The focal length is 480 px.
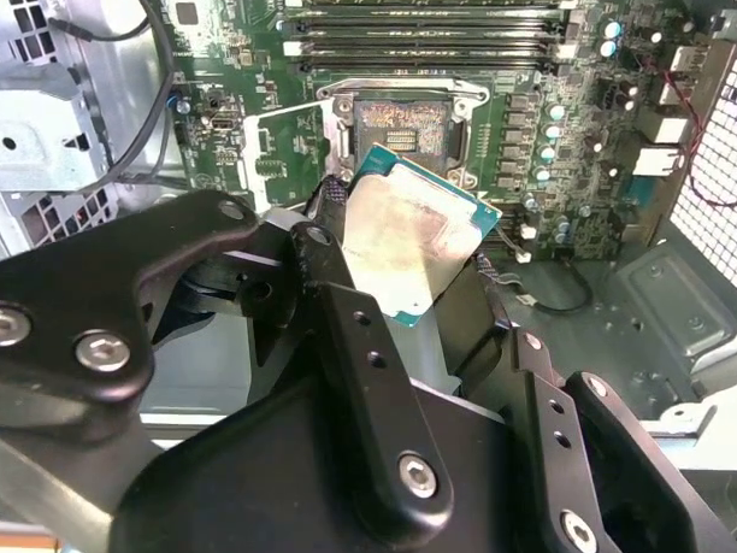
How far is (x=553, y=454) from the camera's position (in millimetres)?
79

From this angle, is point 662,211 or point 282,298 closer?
point 282,298

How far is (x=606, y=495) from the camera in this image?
0.096m

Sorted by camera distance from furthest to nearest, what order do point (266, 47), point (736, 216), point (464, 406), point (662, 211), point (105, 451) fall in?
point (662, 211) > point (266, 47) > point (736, 216) > point (464, 406) > point (105, 451)

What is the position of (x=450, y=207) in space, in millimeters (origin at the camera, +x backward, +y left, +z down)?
(-137, -24, -20)

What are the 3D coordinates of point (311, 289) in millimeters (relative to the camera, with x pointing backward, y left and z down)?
(-93, 11, 3)

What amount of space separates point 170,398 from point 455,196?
185mm

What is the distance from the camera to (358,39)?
0.263 metres

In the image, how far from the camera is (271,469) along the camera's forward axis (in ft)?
0.202

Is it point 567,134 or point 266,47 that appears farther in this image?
point 567,134

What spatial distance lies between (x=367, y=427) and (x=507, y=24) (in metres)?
0.260

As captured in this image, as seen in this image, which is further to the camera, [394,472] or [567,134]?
[567,134]

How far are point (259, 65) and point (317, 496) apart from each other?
268 millimetres

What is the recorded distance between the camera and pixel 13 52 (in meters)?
0.244

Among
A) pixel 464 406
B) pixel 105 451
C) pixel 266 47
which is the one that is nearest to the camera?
pixel 105 451

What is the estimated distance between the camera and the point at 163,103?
261mm

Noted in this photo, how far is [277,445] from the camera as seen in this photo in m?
0.065

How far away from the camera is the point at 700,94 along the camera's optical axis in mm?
257

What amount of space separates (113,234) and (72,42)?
0.900 feet

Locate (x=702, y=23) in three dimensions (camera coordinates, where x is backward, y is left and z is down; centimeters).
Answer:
(-24.6, -17.6, -13.3)

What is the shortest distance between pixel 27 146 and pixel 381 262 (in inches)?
7.47

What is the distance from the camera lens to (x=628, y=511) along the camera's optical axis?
0.091m

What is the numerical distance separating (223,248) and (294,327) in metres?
0.021
